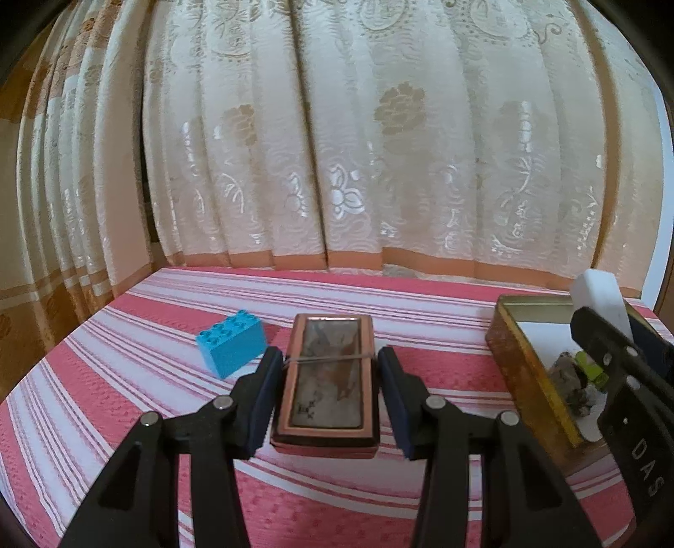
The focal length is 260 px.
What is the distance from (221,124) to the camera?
0.343 meters

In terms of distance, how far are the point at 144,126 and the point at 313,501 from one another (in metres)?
0.651

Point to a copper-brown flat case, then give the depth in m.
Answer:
(329, 404), 0.095 m

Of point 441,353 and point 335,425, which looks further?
point 441,353

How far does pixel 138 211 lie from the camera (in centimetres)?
42.4

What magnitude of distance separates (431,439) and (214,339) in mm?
204

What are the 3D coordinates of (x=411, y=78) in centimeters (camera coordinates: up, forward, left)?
(29.4, 25.7, -11.5)

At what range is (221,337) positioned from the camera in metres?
0.222

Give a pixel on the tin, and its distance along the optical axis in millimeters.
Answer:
(527, 371), 158 millimeters

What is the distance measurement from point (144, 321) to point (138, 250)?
0.230m

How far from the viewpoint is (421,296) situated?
0.350 m

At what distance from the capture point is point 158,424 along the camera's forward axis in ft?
0.196

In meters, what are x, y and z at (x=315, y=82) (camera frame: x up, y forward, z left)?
(0.282, 0.270, 0.019)

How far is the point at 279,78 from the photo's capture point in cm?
27.4

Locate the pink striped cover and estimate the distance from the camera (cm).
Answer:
(127, 380), 20.7 cm

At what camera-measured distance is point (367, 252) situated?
0.397 m

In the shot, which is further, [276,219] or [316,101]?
[276,219]

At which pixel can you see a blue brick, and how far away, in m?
[230, 343], 0.223 m

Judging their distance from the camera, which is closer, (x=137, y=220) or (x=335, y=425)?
(x=335, y=425)

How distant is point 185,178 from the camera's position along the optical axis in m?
0.390

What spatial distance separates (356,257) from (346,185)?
11.7 cm
